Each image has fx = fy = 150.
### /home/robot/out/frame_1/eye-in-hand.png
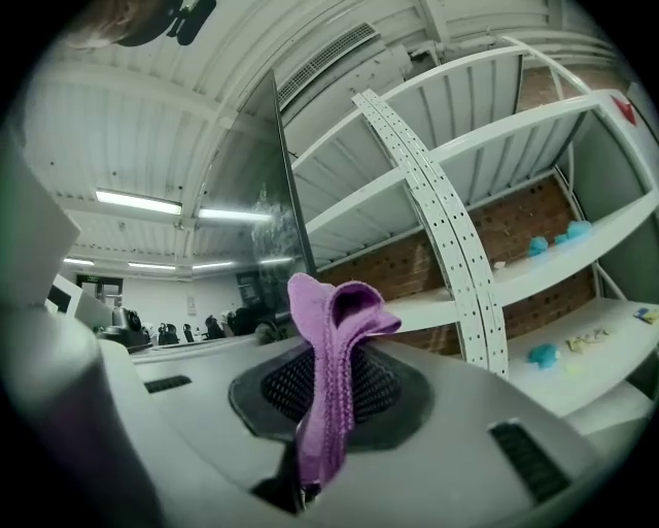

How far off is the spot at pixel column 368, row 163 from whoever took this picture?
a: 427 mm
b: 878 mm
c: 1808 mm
b: 878 mm
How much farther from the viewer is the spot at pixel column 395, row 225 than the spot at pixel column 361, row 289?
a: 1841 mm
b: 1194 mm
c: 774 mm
c: 774 mm
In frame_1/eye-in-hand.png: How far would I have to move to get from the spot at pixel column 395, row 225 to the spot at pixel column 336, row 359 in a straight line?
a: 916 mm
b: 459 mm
a: 916 mm
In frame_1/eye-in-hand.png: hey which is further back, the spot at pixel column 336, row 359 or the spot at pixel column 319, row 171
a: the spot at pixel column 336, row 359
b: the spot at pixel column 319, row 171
b: the spot at pixel column 319, row 171
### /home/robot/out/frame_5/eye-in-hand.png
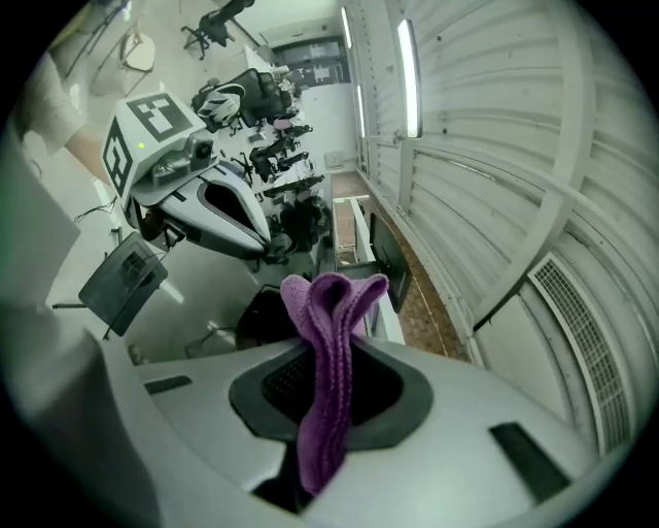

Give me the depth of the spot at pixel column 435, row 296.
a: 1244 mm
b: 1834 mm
a: 1244 mm
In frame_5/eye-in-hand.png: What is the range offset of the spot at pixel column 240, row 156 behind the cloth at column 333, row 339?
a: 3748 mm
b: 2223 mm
b: 2223 mm
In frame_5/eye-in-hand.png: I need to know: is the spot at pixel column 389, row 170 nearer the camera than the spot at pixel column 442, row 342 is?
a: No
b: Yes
a: No
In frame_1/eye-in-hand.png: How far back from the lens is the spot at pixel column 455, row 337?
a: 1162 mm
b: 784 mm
b: 784 mm
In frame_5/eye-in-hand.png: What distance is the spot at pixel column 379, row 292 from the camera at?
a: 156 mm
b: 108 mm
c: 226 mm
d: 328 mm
b: 108 mm
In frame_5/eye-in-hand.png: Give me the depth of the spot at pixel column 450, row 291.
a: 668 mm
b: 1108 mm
b: 1108 mm
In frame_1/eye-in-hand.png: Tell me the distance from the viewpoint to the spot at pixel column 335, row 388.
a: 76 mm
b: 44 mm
a: 76 mm
